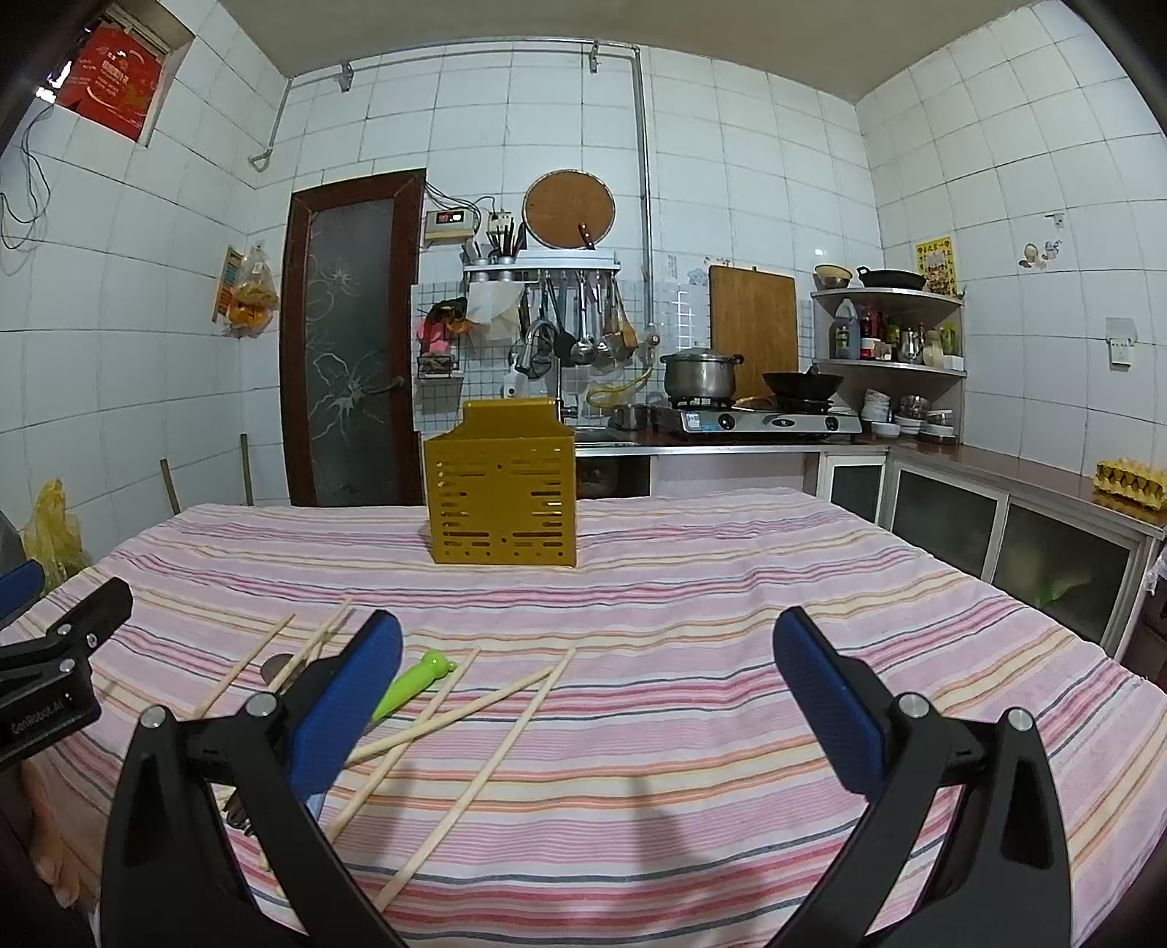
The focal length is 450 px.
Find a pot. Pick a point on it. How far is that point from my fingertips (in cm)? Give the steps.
Where the fingertips would meet: at (589, 602), depth ≈ 12.9 cm
Pot: at (694, 373), depth ≈ 140.0 cm
Ahead = object depth − fingertip depth = 140.0 − 12.9 = 127.1 cm
Right of the fingertips ≈ 35.1 cm
Down from the fingertips ≈ -37.6 cm
Total distance = √(ahead² + right² + down²) = √(127.1² + 35.1² + (-37.6)²) = 137.1 cm
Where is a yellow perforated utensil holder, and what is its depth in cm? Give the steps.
Location: (500, 475)
Edge pixels: (426, 483), (575, 481)
Span in the image = √((575 − 426)² + (483 − 481)²) = 149 px
Physical span ≈ 15.2 cm
Distance = focal length × physical span / span in the image = 450 × 15.2 / 149 = 45.9 cm
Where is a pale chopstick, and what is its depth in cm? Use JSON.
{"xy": [472, 791], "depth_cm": 16.8}
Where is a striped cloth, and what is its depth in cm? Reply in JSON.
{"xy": [670, 801], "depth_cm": 16.4}
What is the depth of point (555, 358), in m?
1.598
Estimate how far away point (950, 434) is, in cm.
142.7
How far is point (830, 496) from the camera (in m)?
1.358
